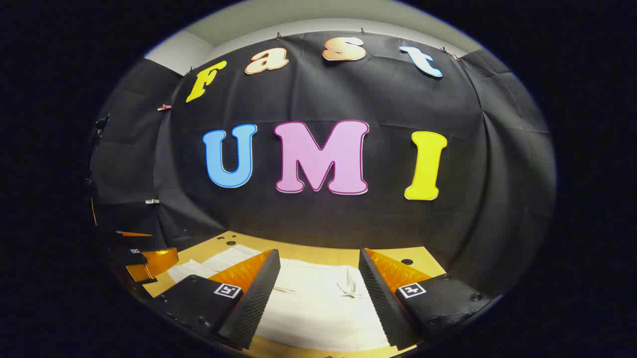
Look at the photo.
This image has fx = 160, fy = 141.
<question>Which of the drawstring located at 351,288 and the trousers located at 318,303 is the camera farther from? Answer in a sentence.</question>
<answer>Between the drawstring located at 351,288 and the trousers located at 318,303, the more distant from the lens is the drawstring.</answer>
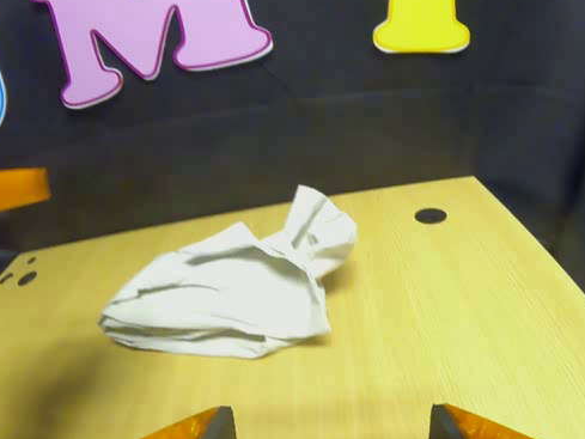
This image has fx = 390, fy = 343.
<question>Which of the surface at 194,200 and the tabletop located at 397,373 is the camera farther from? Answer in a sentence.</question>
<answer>Between the surface at 194,200 and the tabletop located at 397,373, the more distant from the lens is the surface at 194,200.</answer>
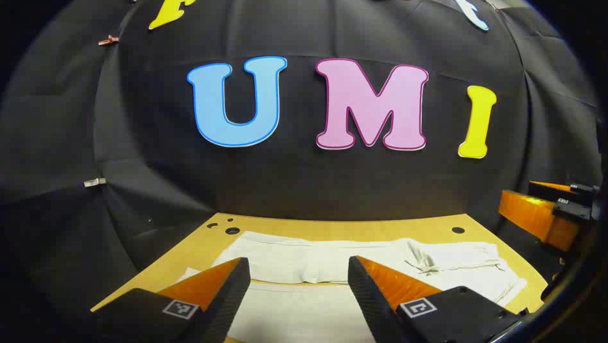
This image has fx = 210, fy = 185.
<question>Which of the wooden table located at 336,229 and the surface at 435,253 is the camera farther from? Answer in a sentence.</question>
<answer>Between the wooden table located at 336,229 and the surface at 435,253, the more distant from the lens is the wooden table located at 336,229.</answer>
